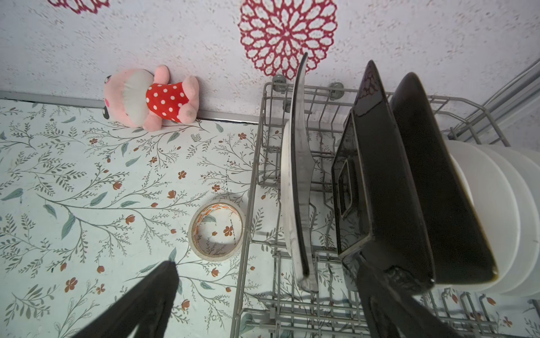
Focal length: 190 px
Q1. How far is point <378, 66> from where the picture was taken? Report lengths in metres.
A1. 0.372 metres

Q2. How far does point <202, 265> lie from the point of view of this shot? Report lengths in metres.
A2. 0.300 metres

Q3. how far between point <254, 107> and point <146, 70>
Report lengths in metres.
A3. 0.247 metres

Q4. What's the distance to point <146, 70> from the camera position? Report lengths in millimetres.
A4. 414 millimetres

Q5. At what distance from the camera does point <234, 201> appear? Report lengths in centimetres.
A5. 35.2 centimetres

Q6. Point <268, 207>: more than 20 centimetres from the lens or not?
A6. yes

